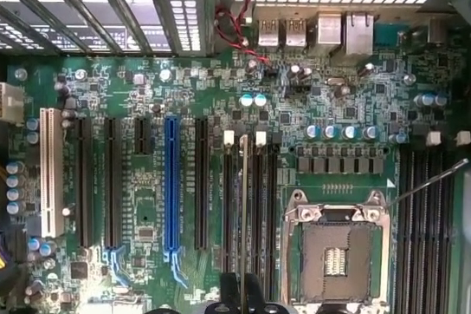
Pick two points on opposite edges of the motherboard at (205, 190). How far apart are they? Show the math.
Physical span: about 29.4 cm
Endpoints: (7, 205), (431, 175)
Span in the image = sqrt((431 - 7)^2 + (205 - 175)^2) = 425 px
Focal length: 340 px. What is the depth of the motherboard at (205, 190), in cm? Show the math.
Distance = focal length * physical span / span in the image = 340 * 29.4 / 425 = 23.5 cm
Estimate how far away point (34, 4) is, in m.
0.16
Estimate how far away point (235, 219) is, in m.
0.24
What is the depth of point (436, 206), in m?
0.24
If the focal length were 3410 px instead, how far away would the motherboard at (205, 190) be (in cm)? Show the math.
Distance = focal length * physical span / span in the image = 3410 * 29.4 / 425 = 235.9 cm
